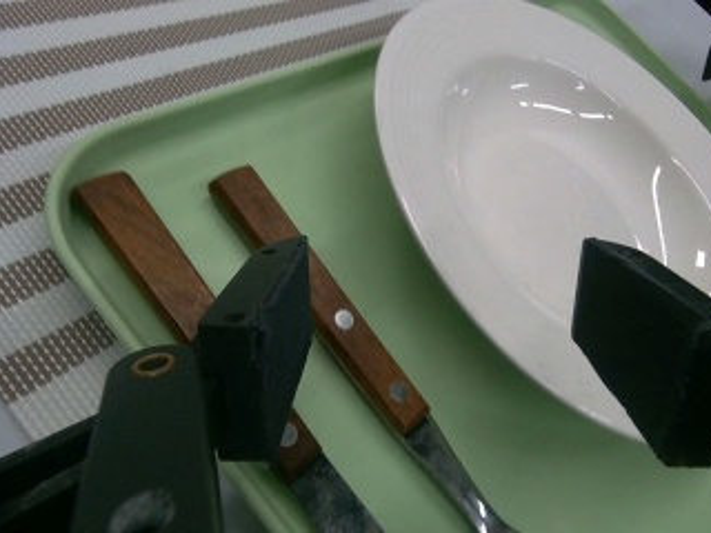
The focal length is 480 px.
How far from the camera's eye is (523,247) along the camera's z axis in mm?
196

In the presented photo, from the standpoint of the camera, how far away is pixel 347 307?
0.149 metres

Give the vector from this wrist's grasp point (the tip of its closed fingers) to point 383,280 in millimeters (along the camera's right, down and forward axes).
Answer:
(-9, -1, 60)

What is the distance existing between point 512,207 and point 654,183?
0.091 metres

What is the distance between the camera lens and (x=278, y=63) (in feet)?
0.684

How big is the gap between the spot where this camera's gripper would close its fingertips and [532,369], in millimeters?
44

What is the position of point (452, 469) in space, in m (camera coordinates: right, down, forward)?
(0.029, 0.062, 0.143)

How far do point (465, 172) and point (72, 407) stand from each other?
0.159 metres

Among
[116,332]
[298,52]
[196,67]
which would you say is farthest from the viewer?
[298,52]

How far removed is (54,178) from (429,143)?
0.375 ft

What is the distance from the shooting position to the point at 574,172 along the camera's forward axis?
0.231 meters

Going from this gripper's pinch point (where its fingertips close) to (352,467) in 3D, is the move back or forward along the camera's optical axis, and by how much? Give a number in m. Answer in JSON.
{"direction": "forward", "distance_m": 0.026}

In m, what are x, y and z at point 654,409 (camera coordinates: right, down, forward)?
(0.049, 0.024, 0.076)

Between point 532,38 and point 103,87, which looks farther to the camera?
point 532,38

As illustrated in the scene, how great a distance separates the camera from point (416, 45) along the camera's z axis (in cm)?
18.7

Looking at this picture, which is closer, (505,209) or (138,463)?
(138,463)

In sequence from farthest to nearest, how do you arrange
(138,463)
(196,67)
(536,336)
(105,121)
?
1. (196,67)
2. (105,121)
3. (536,336)
4. (138,463)

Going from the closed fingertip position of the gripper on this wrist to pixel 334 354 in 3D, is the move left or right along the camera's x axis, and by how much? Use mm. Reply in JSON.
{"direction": "left", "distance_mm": 26}

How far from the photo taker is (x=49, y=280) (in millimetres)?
137

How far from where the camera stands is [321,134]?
0.193 m

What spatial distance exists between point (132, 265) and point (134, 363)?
7.1 centimetres

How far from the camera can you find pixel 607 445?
0.561 ft

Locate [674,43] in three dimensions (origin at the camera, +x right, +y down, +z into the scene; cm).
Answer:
(27.1, -19.0, 38.5)

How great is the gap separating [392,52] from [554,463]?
15.8 centimetres

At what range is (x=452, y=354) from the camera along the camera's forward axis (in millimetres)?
166

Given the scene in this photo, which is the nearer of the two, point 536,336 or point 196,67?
point 536,336

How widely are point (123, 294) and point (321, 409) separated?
64 millimetres
